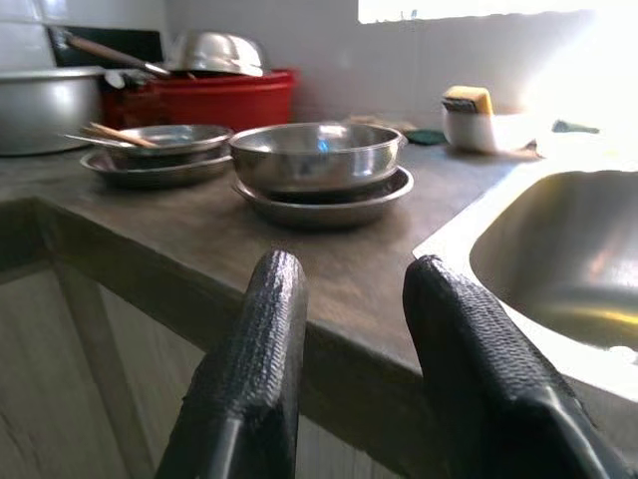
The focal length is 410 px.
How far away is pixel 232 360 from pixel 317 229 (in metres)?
0.26

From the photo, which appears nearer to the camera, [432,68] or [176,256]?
[176,256]

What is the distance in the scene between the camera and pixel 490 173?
48.6 centimetres

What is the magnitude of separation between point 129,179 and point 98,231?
0.09 m

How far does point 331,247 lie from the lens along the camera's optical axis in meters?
0.30

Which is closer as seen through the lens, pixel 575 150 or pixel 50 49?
pixel 575 150

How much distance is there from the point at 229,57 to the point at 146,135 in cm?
25.7

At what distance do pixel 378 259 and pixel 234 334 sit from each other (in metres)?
0.22

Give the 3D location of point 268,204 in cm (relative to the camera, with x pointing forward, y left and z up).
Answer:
(31.3, 3.9, 2.4)

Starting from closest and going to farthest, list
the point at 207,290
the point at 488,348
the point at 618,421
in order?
the point at 488,348 → the point at 618,421 → the point at 207,290

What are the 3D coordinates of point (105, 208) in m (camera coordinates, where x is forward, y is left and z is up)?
(0.399, 0.212, 0.026)

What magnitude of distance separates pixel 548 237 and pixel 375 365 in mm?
417

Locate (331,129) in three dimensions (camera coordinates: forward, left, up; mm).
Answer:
(404, -12, 105)

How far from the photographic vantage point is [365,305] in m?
0.23

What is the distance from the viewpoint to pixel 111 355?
1.818 feet

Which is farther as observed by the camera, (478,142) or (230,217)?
(478,142)

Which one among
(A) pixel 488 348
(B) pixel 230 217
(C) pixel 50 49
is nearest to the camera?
(A) pixel 488 348

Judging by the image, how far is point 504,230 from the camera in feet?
1.31

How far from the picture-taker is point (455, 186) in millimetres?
444

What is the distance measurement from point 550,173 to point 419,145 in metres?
0.22

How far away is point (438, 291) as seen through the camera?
83 millimetres

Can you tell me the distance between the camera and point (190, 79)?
68.5 centimetres

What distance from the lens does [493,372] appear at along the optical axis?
0.197ft
